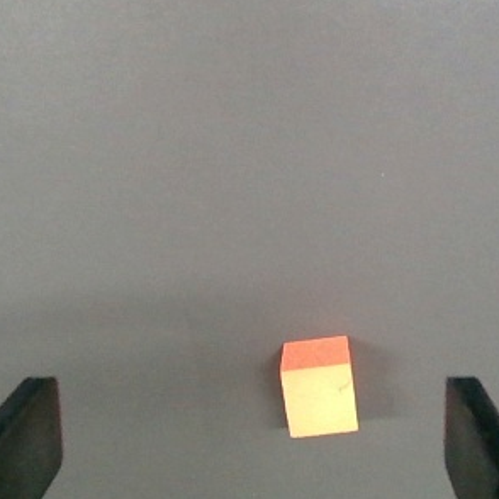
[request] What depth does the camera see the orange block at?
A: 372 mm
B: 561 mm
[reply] B
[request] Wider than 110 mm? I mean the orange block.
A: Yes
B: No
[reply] B
